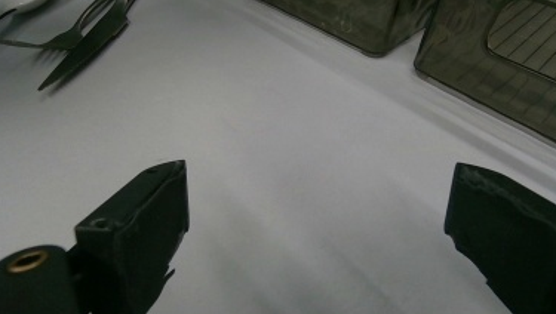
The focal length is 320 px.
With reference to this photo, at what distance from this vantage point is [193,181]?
0.517 feet

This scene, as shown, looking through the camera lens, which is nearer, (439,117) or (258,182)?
(258,182)

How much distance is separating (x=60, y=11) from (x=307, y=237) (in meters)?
0.29

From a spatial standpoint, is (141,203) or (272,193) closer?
(141,203)

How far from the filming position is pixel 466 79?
182 mm

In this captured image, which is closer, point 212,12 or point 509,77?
point 509,77

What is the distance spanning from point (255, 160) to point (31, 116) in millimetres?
140

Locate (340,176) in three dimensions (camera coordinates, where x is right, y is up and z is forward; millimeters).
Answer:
(30, -10, 156)

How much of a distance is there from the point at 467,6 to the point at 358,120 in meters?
0.08

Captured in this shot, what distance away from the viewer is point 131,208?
0.07 meters

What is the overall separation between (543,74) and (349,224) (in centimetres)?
12.2

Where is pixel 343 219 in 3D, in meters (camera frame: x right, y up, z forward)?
(0.029, -0.028, 0.142)

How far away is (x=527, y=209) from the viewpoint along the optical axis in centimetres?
6.7

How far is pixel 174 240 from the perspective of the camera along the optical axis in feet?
0.27

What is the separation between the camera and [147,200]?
6.9cm

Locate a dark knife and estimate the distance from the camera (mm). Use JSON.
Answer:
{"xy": [88, 45], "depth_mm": 230}

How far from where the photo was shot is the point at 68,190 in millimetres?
157

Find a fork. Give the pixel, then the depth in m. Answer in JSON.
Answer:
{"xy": [65, 37], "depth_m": 0.242}

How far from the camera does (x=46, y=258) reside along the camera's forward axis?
0.06 meters
